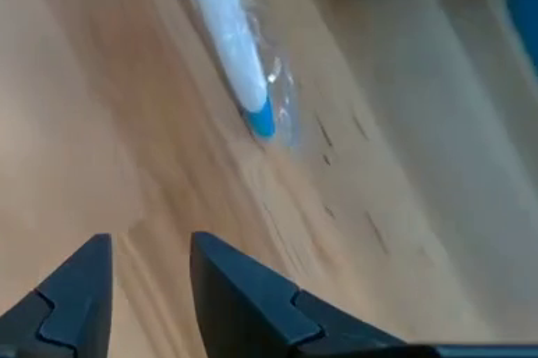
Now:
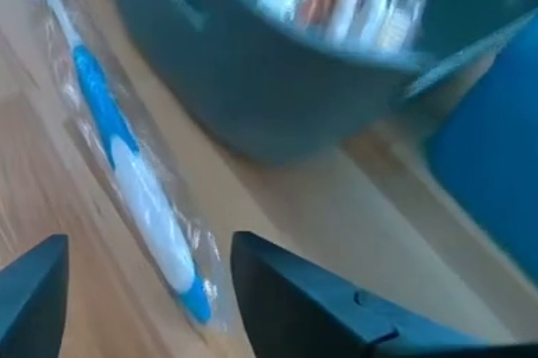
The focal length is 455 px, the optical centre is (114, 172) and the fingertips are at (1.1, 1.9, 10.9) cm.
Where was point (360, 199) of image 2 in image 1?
[431, 34]
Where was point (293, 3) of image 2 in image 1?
out of view
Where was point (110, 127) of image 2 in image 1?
out of view
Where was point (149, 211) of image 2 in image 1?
[231, 35]
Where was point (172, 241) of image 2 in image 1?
[248, 65]
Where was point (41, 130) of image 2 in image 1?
out of view
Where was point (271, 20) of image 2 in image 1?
out of view
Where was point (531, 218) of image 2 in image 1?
out of view
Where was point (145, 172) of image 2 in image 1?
out of view
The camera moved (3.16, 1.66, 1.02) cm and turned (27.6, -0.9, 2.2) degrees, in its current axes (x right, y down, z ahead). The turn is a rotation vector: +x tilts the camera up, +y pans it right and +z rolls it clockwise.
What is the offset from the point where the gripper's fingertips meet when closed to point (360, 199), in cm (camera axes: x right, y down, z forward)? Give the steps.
In image 1: (431, 34)
Lens distortion: small
Without the rotation = (431, 34) rotated by (-27.6, 0.9, -2.2) degrees = (430, 246)
Disparity in x = 430 - 360 = 70 px
Pixels from centre = 430 - 114 = 316 px
Depth = (focal length * move right - pixels from centre * move ahead) / disparity = (455 * 3.16 - 316 * 1.02) / 70 = (1437.8 - 322.32) / 70 = 1115.48 / 70 = 15.9 cm
Right of the camera = (x - centre x) * depth / focal length = (360 - 114) * 15.9 / 455 = 8.6 cm
Down from the camera = (y - centre y) * depth / focal length = (199 - 172) * 15.9 / 455 = 0.9 cm
From the fingertips = (right, down, depth) - fingertips = (8.6, 0.9, 15.9) - (1.1, 1.9, 10.9) = (7.5, -1.0, 5.0) cm
Is that point where the fingertips would close? no
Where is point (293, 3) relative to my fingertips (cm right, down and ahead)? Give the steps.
In image 1: out of view, so can't triangulate
Depth: about 17.4 cm
Right of the camera = (x - centre x) * depth / focal length = (293 - 114) * 17.4 / 455 = 6.8 cm
Down from the camera = (y - centre y) * depth / focal length = (3 - 172) * 17.4 / 455 = -6.5 cm
From the fingertips = (right, down, depth) - fingertips = (6.8, -6.5, 17.4) - (1.1, 1.9, 10.9) = (5.7, -8.4, 6.5) cm
Is that point where the fingertips would close? no
